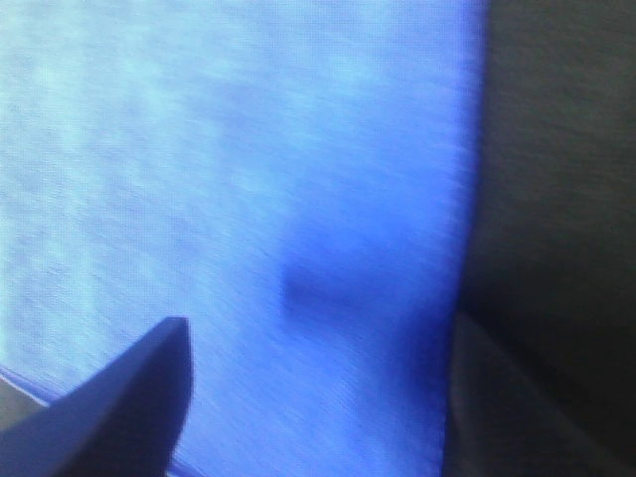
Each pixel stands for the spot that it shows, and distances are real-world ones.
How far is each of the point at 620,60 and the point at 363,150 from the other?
53 millimetres

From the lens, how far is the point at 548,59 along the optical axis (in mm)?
97

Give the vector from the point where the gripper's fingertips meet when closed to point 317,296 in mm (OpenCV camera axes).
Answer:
(0, -11, 11)

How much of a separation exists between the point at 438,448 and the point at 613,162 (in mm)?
77

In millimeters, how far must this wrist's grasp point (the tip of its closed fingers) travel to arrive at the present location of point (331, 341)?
12

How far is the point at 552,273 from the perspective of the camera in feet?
0.338

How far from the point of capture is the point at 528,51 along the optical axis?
99 mm

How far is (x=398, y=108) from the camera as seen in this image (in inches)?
4.45

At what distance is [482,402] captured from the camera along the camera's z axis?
104 mm

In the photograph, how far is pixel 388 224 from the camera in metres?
0.119

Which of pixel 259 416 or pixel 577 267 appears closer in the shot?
pixel 577 267

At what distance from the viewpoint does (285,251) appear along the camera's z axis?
134 millimetres

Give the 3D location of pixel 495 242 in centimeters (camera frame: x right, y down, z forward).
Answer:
(3.8, 0.5, 10.8)

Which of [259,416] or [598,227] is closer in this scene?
[598,227]

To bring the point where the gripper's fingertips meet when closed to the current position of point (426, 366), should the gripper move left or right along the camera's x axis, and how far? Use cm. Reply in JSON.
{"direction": "right", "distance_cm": 2.6}

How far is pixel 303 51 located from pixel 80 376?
0.474 ft

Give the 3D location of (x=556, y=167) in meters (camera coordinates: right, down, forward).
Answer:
(0.047, -0.011, 0.099)

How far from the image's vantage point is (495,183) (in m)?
0.106

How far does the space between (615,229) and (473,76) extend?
4.1cm

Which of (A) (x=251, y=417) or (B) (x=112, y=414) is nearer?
(B) (x=112, y=414)

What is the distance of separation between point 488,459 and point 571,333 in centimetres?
3.1

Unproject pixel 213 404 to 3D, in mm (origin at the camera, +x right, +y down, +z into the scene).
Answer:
(-33, 57, 155)

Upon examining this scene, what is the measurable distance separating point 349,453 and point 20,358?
14.5 centimetres

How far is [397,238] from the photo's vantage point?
11.9cm

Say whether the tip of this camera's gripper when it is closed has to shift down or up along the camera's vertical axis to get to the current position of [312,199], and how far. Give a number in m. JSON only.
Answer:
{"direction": "up", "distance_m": 0.037}
